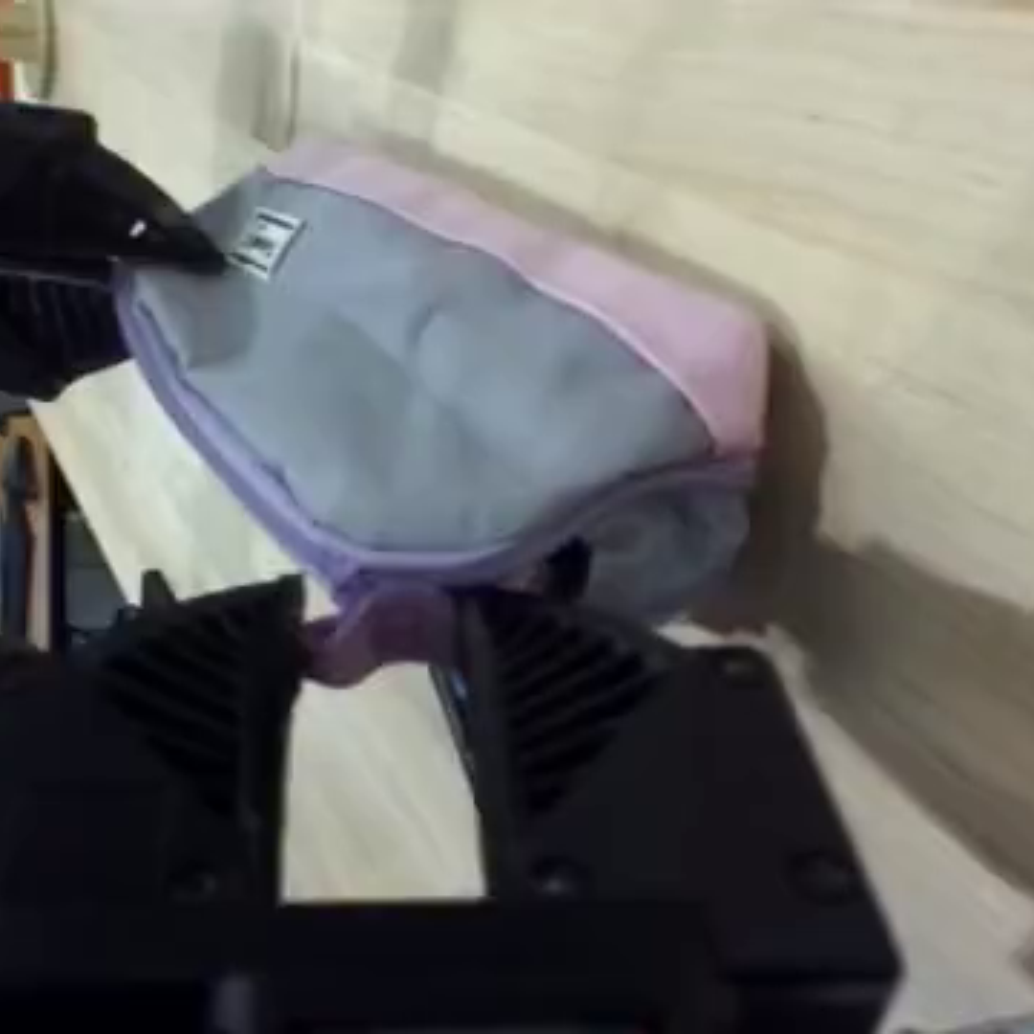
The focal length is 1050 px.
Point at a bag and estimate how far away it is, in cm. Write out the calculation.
Location: (458, 392)
Opposite edges: (256, 515), (659, 276)
Apparent size = √((659 - 256)² + (515 - 276)²) = 469 px
Physical size ≈ 10.2 cm
Distance = focal length · physical size / apparent size = 1050 · 10.2 / 469 = 22.8 cm
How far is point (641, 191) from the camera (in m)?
0.252
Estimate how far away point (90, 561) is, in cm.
184.2
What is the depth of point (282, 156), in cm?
34.5
